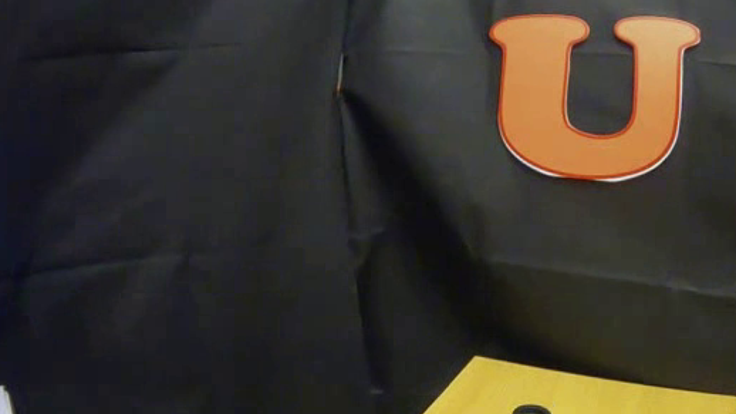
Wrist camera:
Input: In this picture, how far from the camera is the surface at (x=726, y=0)?
Output: Maybe 443 mm.
Input: The surface at (x=361, y=289) and the surface at (x=723, y=296): which of them is farther from the lens?
Output: Probably the surface at (x=361, y=289).
Input: What depth would a depth sensor at the camera report for the surface at (x=336, y=386)?
Output: I'd estimate 782 mm.
Input: Where along the depth axis is the surface at (x=198, y=374), counting from the camera?
Output: It's 696 mm away.
Input: the surface at (x=428, y=96) further than 320 mm from cam
Output: yes
Input: Is the surface at (x=506, y=155) less than 1000 mm away from where the picture was taken?
Output: yes
Input: How far would I have to move to get from the surface at (x=361, y=289) to the surface at (x=506, y=155) in a straight line?
Output: Looks like 364 mm.
